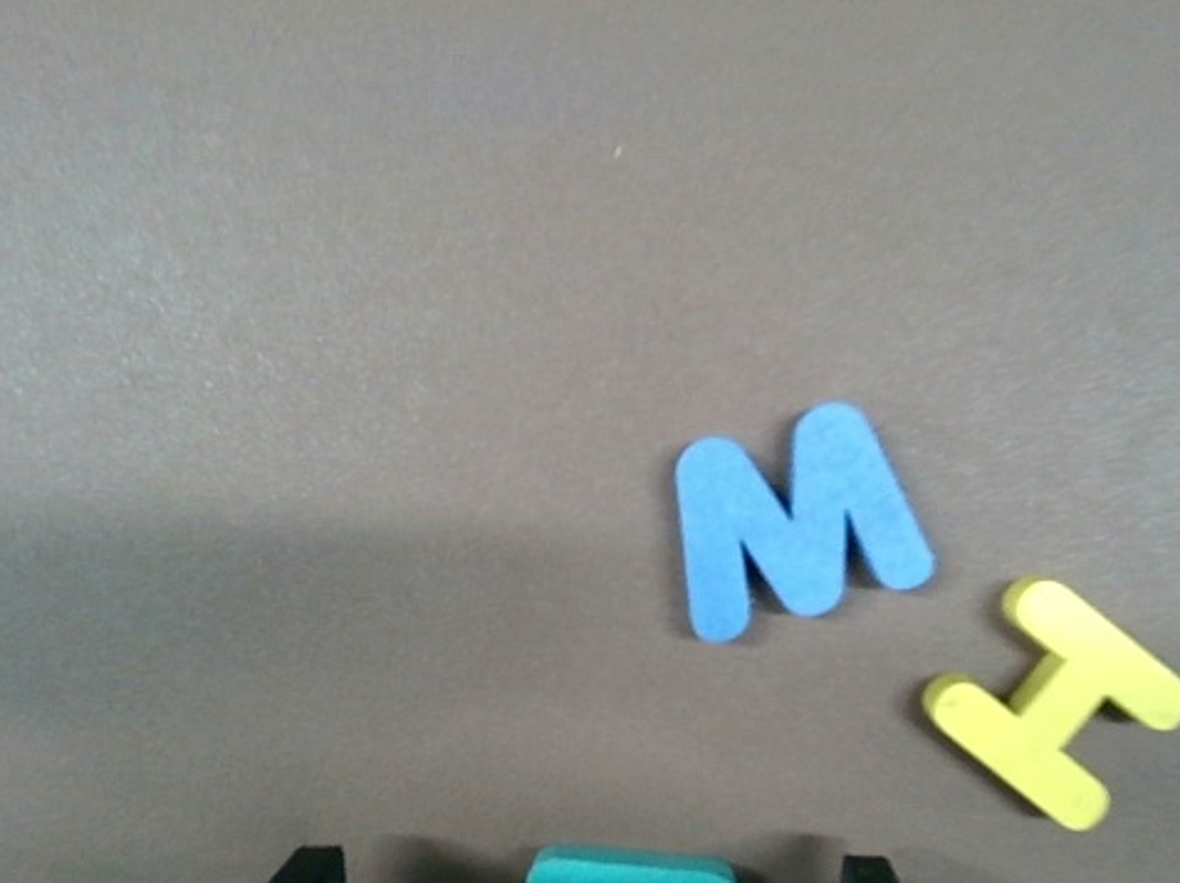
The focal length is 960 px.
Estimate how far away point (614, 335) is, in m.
0.155
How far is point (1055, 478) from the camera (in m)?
0.152
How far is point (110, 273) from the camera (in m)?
0.159
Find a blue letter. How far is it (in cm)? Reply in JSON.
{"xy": [847, 490], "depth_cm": 14.6}
